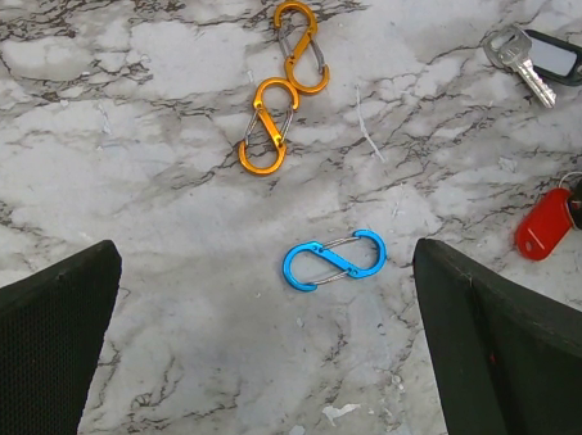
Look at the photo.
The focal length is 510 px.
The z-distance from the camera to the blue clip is 10 inches.
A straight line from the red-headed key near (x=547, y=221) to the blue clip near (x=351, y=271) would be 4 inches long.
